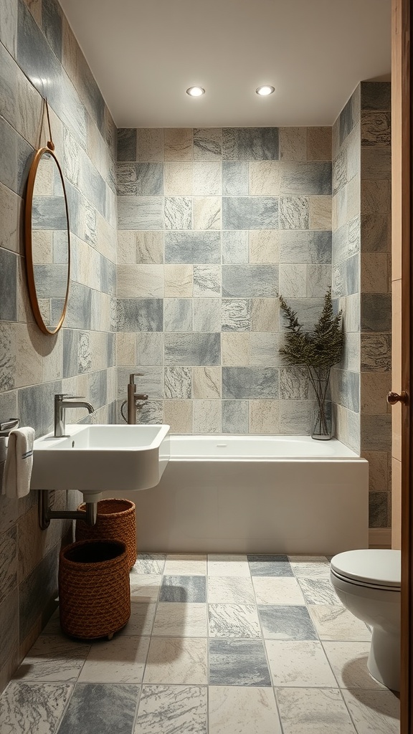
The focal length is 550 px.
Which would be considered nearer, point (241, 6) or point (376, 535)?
point (241, 6)

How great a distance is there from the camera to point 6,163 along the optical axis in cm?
196

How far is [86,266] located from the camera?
10.4 feet

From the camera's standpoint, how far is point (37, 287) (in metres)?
2.27

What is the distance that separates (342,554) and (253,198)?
2688 mm

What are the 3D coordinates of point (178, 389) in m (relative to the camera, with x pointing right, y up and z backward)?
(-0.20, -0.17, -4.06)

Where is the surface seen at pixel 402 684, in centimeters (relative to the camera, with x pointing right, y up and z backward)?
(51, -82, -143)

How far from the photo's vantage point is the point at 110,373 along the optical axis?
385 cm

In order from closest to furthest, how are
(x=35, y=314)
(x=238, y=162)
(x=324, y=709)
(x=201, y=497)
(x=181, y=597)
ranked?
(x=324, y=709) < (x=35, y=314) < (x=181, y=597) < (x=201, y=497) < (x=238, y=162)

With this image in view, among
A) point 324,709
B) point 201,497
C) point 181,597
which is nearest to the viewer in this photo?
point 324,709

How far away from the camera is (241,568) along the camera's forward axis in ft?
10.1

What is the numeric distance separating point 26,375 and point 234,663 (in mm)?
1378

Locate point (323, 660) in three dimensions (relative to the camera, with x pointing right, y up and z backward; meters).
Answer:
(0.46, -1.14, -2.16)

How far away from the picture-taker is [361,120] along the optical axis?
11.0 feet

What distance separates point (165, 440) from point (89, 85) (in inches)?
83.0

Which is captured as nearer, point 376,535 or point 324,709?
point 324,709

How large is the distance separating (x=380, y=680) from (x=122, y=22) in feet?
10.2

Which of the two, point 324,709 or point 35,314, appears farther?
point 35,314

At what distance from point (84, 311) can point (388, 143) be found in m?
2.08

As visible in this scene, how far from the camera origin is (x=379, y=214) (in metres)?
3.35

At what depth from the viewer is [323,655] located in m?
2.20

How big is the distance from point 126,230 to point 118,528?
2.23 m

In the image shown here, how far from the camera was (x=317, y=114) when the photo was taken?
3.82 m
